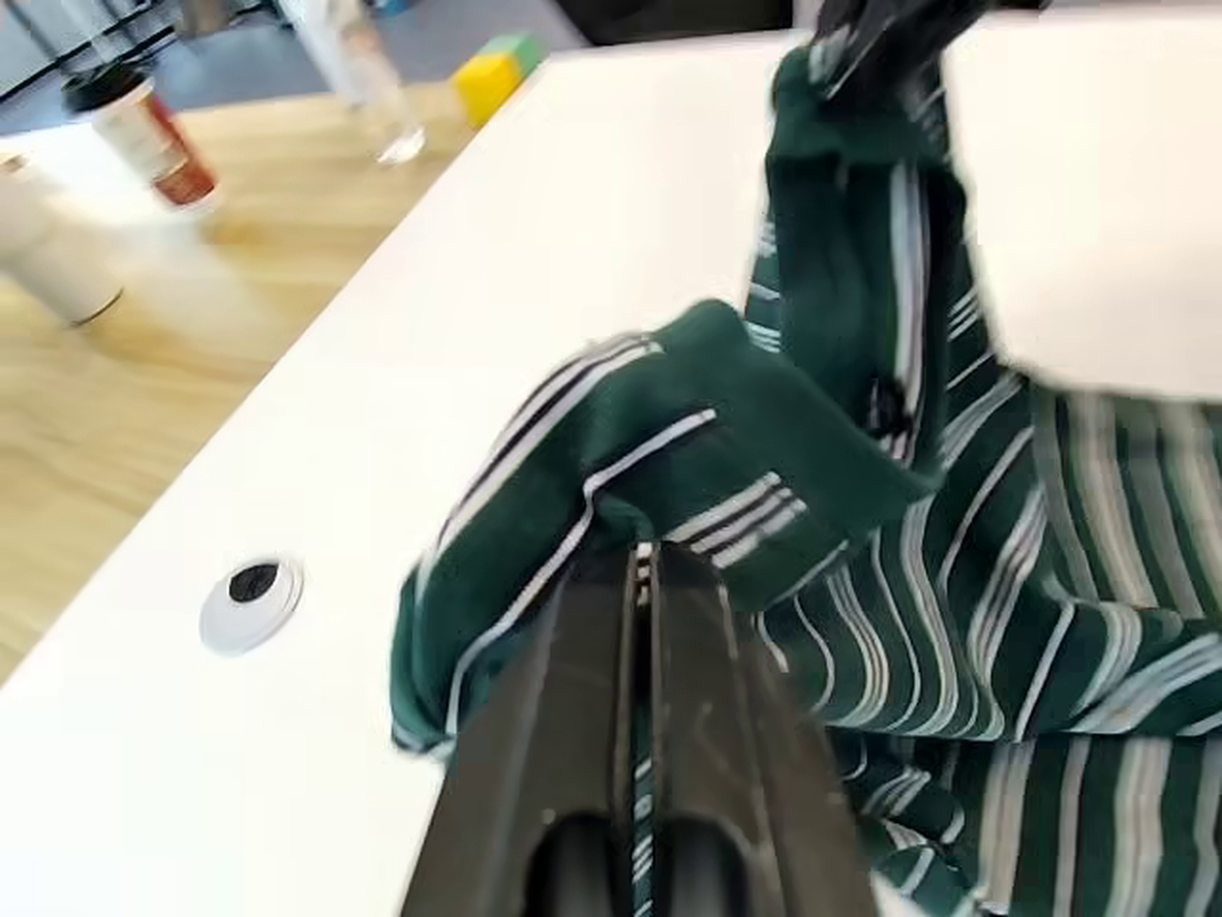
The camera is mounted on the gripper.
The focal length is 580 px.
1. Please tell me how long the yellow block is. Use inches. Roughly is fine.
4 inches.
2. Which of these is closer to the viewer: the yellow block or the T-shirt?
The T-shirt.
